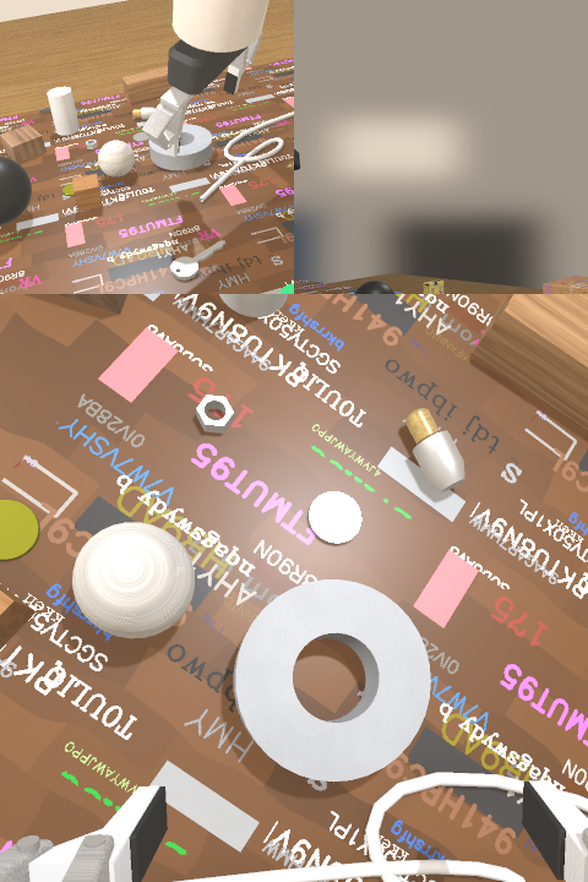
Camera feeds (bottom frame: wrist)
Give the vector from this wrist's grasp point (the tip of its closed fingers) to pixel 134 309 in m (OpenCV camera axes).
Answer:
(-0.080, -0.177, 0.079)

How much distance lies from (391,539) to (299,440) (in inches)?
2.24

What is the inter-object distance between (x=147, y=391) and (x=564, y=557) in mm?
192

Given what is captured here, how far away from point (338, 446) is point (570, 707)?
0.149 metres

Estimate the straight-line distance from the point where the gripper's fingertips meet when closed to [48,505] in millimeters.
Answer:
153

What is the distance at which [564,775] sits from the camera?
231 millimetres

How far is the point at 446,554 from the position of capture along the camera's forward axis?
0.792 feet

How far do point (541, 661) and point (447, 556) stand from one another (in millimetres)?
61

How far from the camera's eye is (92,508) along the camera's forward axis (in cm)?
22.4

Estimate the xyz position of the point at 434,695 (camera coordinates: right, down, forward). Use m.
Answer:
(0.057, 0.043, 0.229)

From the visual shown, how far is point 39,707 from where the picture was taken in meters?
0.208

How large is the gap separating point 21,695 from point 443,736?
15.8cm

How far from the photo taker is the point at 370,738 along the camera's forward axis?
0.203 m

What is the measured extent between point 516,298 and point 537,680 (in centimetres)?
16.0

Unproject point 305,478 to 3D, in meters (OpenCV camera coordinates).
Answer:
(0.005, -0.046, 0.239)

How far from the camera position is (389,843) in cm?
21.6

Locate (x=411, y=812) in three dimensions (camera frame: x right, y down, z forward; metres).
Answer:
(0.045, 0.087, 0.219)

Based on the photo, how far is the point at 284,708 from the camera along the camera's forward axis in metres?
0.201

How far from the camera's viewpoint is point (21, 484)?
8.73 inches

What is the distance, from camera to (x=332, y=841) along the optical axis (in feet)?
0.700
